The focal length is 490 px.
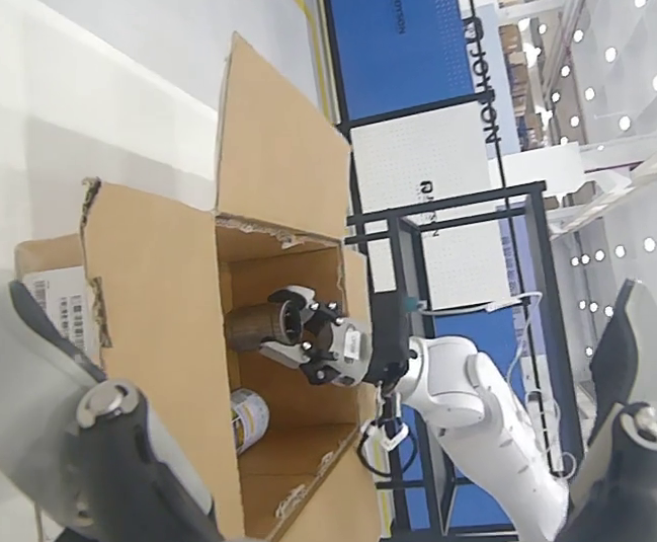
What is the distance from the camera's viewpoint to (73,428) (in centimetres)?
8.5

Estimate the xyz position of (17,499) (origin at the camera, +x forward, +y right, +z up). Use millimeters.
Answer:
(339, -208, -153)

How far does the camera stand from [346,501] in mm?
482

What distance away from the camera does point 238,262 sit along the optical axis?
0.64 metres

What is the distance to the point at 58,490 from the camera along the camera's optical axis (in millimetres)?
86

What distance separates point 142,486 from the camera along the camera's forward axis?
76 mm

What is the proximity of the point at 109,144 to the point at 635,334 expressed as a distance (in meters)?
0.48

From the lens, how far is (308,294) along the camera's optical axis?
565mm

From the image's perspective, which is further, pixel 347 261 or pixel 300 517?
pixel 347 261

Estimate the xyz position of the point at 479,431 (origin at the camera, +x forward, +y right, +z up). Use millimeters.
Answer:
(569, 181, -194)

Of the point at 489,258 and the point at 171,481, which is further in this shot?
the point at 489,258

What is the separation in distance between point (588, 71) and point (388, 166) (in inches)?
142.08

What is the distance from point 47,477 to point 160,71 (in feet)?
6.04

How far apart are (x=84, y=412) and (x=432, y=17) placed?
3.77 meters

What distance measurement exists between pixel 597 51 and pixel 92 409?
653.0 cm

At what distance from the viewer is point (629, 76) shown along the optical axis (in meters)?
4.88

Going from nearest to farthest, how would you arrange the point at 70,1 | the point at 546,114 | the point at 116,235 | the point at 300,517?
1. the point at 116,235
2. the point at 300,517
3. the point at 70,1
4. the point at 546,114

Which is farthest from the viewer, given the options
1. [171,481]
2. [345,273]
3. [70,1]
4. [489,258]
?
[489,258]

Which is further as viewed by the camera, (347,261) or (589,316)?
(589,316)

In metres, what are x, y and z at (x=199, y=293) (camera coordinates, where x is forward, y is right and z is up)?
(0.290, -0.074, -0.013)

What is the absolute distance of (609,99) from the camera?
518.3cm

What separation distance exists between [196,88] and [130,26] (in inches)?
14.77

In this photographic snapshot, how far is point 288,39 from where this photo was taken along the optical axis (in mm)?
2914
